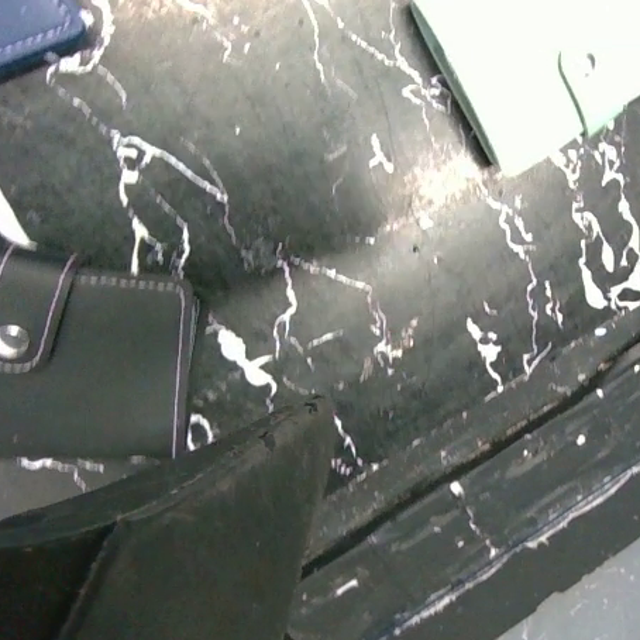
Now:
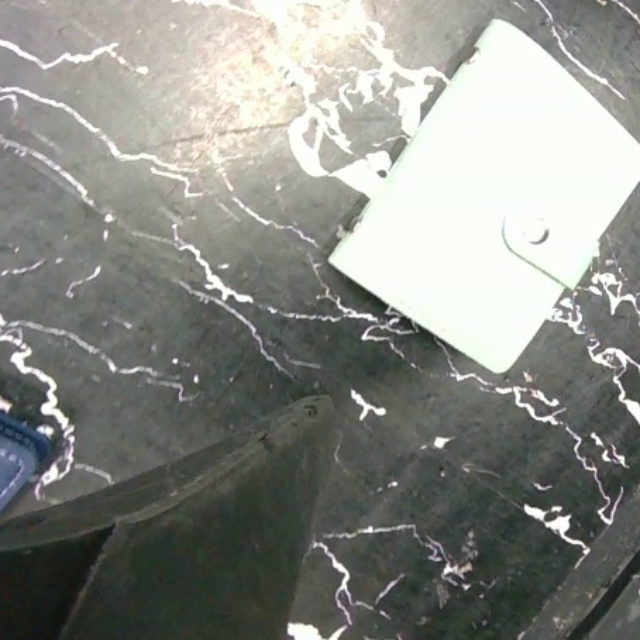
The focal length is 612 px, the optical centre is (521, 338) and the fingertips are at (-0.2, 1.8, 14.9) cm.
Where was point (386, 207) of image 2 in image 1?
out of view
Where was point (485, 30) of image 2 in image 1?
out of view
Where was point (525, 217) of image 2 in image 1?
[579, 51]
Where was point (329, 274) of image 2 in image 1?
[399, 17]
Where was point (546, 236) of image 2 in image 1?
[589, 73]
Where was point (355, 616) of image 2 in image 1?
[284, 351]
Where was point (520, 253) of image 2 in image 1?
[566, 75]
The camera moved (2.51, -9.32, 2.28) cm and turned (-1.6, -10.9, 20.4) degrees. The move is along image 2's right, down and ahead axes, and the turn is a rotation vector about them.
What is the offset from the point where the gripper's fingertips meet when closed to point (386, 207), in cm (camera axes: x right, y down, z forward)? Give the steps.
Same point in image 1: out of view, so can't triangulate
Depth ~ 20.9 cm
Right of the camera = (x - centre x) * depth / focal length = (386 - 521) * 20.9 / 612 = -4.6 cm
Down from the camera = (y - centre y) * depth / focal length = (207 - 338) * 20.9 / 612 = -4.5 cm
Offset = (right, down, depth) - fingertips = (-4.6, -4.5, 20.9) - (-0.2, 1.8, 14.9) = (-4.4, -6.3, 6.0) cm
Between the fingers? no
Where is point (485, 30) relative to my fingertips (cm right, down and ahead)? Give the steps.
Same point in image 1: out of view, so can't triangulate
Depth ~ 21.2 cm
Right of the camera = (x - centre x) * depth / focal length = (485 - 521) * 21.2 / 612 = -1.2 cm
Down from the camera = (y - centre y) * depth / focal length = (30 - 338) * 21.2 / 612 = -10.7 cm
Offset = (right, down, depth) - fingertips = (-1.2, -10.7, 21.2) - (-0.2, 1.8, 14.9) = (-1.0, -12.5, 6.3) cm
Between the fingers? no
